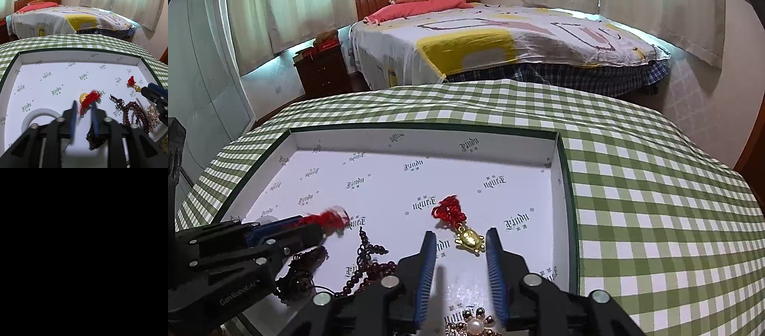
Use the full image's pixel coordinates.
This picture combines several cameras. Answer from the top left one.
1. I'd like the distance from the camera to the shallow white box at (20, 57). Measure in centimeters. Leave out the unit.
15.2
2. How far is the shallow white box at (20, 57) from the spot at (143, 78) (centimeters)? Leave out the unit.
31.9
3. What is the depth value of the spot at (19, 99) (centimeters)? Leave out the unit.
11.7
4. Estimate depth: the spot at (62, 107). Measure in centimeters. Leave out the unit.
12.5
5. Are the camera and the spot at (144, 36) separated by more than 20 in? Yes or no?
Yes
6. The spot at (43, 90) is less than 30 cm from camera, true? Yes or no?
Yes
